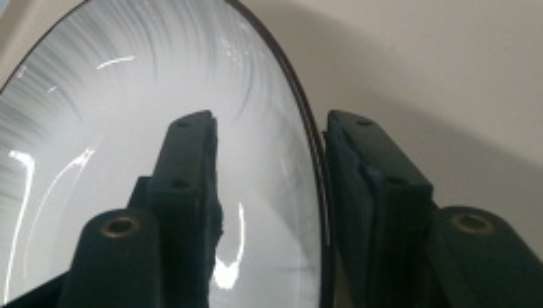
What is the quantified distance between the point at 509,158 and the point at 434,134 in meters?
0.017

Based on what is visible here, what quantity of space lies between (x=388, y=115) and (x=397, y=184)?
0.181 ft

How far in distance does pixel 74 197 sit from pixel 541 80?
16.4 cm

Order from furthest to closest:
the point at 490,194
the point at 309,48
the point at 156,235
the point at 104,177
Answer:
the point at 104,177, the point at 309,48, the point at 490,194, the point at 156,235

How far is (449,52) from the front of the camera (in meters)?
0.120

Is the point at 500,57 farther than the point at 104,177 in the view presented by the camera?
No

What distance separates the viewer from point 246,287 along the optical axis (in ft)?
0.386

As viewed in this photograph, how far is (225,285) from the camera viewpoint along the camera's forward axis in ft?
0.407

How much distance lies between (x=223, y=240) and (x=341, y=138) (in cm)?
5.4

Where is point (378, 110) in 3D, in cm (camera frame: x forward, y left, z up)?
(12.7, -2.8, 1.2)

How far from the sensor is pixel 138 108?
0.178m

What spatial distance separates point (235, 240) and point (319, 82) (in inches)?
2.04

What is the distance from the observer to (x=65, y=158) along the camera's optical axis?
0.631 ft

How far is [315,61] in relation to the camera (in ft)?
0.466

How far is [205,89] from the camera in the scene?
15.0cm

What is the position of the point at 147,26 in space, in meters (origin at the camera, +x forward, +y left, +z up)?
(0.158, 0.043, 0.044)

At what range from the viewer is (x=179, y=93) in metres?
0.163

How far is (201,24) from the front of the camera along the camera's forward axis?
0.133 meters

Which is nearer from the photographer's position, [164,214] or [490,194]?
[164,214]

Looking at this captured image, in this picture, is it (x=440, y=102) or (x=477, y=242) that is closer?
(x=477, y=242)

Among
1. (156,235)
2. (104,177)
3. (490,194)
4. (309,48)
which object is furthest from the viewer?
(104,177)

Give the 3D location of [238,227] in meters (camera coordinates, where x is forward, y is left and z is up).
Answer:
(0.128, 0.009, -0.020)

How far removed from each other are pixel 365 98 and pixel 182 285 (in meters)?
0.078
